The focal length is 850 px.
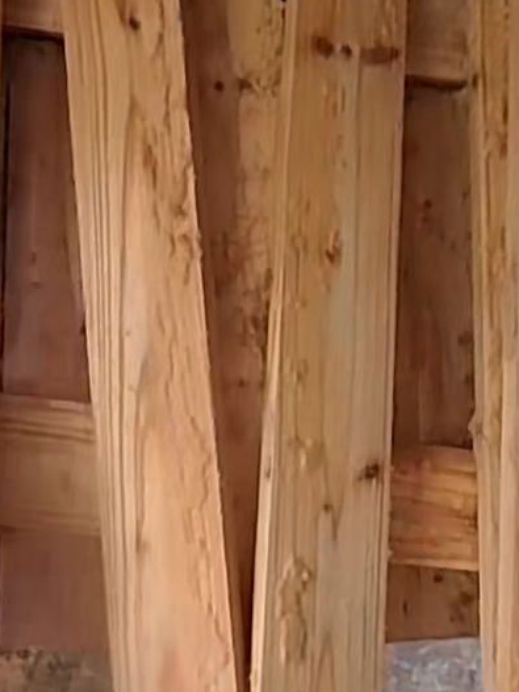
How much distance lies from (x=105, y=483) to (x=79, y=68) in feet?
0.76

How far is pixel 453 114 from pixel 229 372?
0.734 ft

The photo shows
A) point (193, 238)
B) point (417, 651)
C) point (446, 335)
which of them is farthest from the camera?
point (417, 651)

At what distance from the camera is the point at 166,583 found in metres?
0.46

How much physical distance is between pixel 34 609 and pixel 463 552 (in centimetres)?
25.6

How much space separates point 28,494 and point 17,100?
0.23m

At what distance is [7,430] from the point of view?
487mm

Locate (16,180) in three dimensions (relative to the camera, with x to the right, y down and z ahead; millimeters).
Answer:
(-145, -99, 516)

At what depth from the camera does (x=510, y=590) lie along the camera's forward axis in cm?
47.3

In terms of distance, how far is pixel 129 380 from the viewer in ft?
1.54

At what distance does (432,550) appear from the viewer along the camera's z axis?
510mm

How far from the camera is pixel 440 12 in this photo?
530mm

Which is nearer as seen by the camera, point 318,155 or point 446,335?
point 318,155

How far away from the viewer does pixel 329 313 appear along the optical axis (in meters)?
0.47

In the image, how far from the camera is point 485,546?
497 millimetres

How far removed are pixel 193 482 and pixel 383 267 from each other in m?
0.16

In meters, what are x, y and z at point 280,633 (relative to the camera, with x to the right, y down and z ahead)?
(0.011, 0.150, 0.443)

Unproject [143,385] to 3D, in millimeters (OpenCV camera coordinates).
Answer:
(-63, 21, 466)

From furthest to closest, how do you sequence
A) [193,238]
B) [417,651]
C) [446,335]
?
[417,651], [446,335], [193,238]

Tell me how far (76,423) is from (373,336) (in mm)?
178

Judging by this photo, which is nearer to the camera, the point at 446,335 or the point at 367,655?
the point at 367,655

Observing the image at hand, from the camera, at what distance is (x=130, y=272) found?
47.1cm
